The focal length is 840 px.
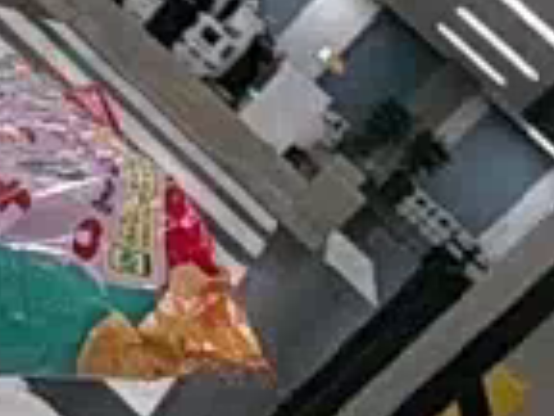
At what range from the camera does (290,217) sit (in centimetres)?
657.3

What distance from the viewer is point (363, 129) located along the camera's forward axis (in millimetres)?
15267

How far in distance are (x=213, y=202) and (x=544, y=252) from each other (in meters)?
2.91

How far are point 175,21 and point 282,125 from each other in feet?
5.63

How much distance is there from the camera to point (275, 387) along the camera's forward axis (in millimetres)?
3374

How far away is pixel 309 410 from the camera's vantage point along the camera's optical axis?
6.914 feet

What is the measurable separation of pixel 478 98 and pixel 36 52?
37.250 ft

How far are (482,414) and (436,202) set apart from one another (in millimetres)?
13466

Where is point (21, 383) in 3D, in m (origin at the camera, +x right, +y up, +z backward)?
(-0.621, -0.427, -1.950)

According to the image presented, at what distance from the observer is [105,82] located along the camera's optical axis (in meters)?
5.44

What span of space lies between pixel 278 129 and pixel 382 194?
6.67 metres

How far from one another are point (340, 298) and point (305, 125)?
11.378 ft

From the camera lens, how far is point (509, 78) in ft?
40.01

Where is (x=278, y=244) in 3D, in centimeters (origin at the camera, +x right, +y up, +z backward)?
(-1.1, -24.9, -573.8)

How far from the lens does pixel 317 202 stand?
6688 mm

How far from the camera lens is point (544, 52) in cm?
934.1

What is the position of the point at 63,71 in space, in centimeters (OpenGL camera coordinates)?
(-129.6, 83.1, -494.9)

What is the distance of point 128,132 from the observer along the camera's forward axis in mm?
4908
